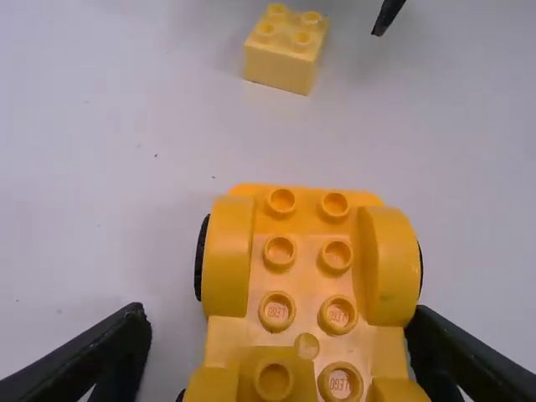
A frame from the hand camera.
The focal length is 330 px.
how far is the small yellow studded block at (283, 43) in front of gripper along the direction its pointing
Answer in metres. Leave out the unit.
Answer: 0.088
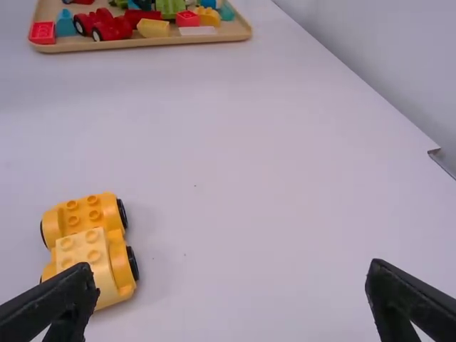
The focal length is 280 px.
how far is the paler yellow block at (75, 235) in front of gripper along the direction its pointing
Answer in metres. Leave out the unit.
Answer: 0.087
